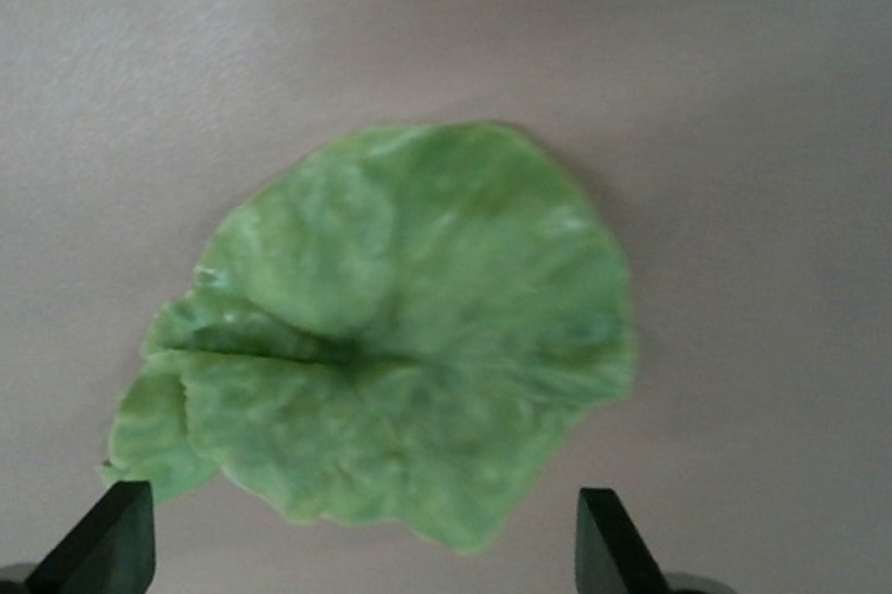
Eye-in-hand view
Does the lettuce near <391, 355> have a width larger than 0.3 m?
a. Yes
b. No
b
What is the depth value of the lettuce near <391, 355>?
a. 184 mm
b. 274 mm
a
